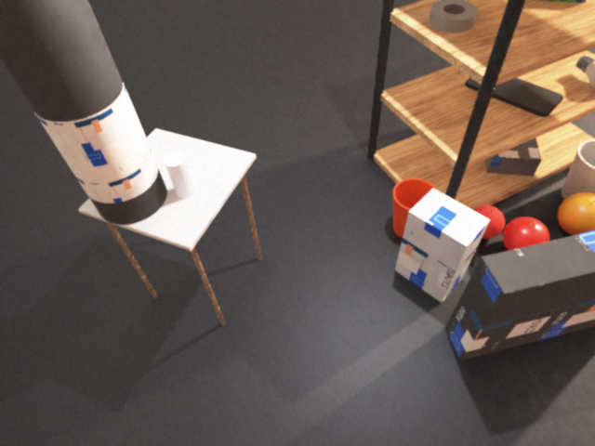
> Need to know if point (322, 232) is further from the camera than the box at (439, 243). Reply YES or NO.
YES.
> By what amount is point (325, 1) deeper than point (287, 105)?
Roughly 34.9 cm.
> Which one is deeper in the image, point (478, 182) or point (460, 304)?
It would be point (478, 182).
> Who's farther from the camera here, point (112, 83) or point (584, 189)?
Probably point (584, 189).
> Let me check the distance from point (112, 83) to the phone at (523, 96).
~68.4 cm
> At what distance from the camera does the phone at (523, 96) appear?
75.6 cm from the camera.
> Using depth, how far is point (460, 304) from the box at (439, 243)?
It comes to 8.9 cm.
> need distance point (287, 105) to point (325, 1)
57.6 cm or so.
